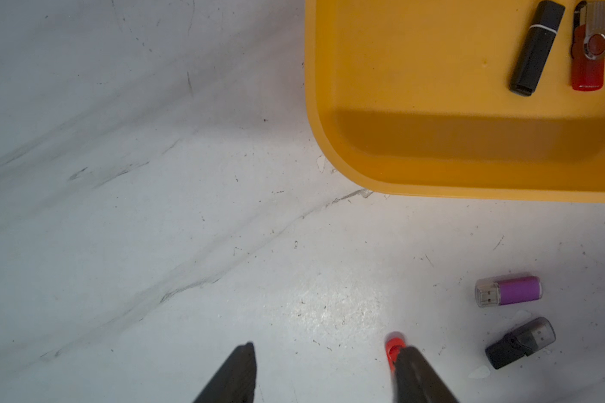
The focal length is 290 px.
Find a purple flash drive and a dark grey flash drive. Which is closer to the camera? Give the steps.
Purple flash drive: at (521, 289), depth ~ 22.3 cm
Dark grey flash drive: at (543, 28), depth ~ 19.3 cm
Comparison: 19.3 < 22.3
Closer: dark grey flash drive
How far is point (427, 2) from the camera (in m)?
0.198
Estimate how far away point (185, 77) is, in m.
0.207
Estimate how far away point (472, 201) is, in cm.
22.0
